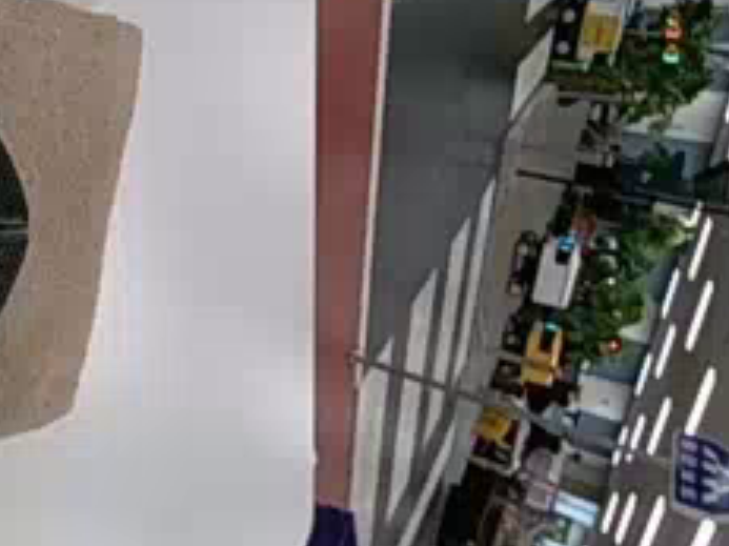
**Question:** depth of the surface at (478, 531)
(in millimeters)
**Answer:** 8518mm

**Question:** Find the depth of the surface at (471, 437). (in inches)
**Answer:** 336.3in

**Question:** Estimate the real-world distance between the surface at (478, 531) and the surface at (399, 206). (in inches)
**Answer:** 232.4in

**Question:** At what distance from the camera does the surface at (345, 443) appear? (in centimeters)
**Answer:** 402.1cm

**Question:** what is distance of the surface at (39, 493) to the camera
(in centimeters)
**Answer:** 35.4cm

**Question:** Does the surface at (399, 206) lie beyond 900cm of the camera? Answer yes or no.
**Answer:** No

